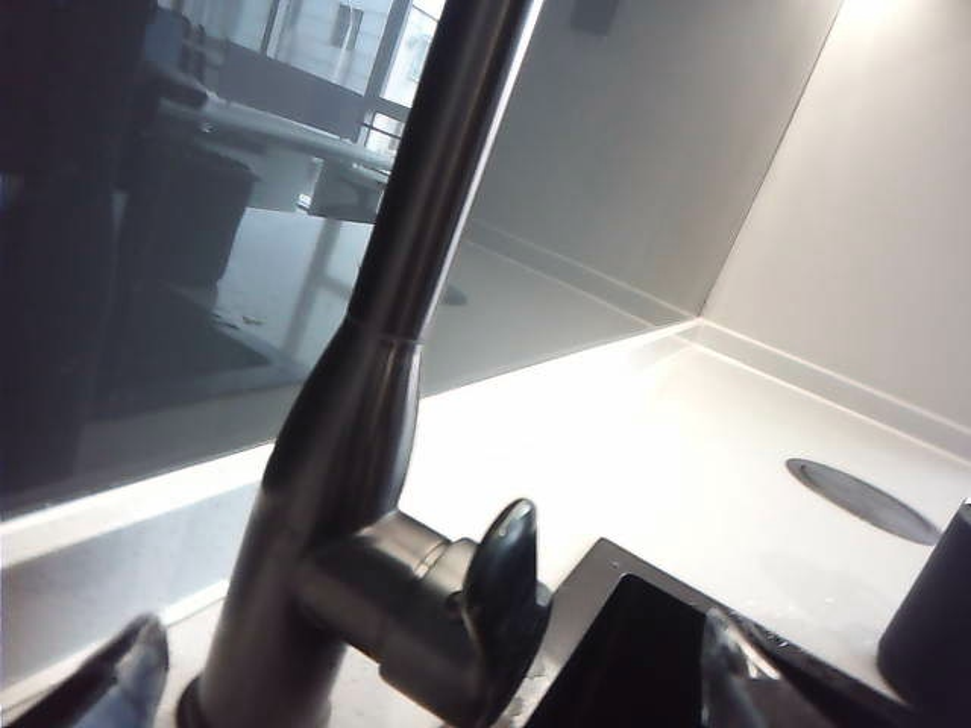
1. How far should you strafe to line up with the faucet?
36 millimeters to the left
2. How far does the faucet lie from the point of view of this shot?
191 millimeters
